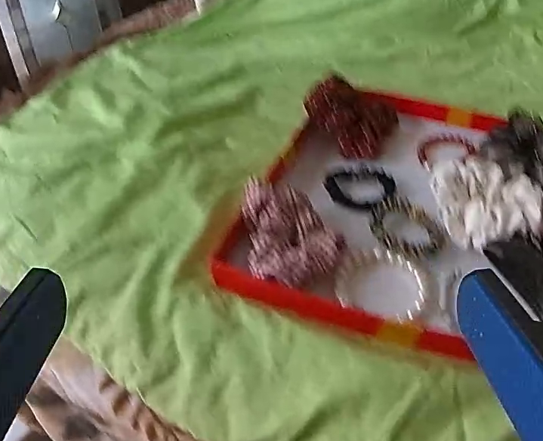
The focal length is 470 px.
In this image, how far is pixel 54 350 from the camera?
34.1cm

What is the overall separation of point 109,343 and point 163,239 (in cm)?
9.5

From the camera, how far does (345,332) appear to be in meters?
0.29

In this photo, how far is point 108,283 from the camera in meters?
0.33

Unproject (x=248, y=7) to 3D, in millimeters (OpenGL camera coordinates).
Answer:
(-36, 339, -685)

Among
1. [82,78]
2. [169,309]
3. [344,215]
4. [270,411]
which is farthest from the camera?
[82,78]

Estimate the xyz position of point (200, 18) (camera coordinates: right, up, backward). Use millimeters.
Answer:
(-110, 308, -659)

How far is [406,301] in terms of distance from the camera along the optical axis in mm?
307

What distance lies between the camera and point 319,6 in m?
0.65

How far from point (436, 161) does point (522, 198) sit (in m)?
0.11

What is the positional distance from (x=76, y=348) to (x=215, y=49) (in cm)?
45.1

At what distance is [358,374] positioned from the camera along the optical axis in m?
0.26

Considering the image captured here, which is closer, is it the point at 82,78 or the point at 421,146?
the point at 421,146

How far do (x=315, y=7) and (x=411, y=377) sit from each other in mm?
577

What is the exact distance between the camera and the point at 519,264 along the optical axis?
0.28m

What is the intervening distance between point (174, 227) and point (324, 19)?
43.9 cm

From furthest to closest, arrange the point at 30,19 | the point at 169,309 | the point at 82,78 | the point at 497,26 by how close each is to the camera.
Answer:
1. the point at 30,19
2. the point at 497,26
3. the point at 82,78
4. the point at 169,309

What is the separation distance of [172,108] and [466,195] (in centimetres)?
31.0

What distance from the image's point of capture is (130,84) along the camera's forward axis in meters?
0.53

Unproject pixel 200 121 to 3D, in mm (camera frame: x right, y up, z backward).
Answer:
(-74, 102, -468)

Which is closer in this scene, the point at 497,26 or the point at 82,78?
the point at 82,78

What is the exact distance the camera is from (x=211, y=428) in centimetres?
26.9
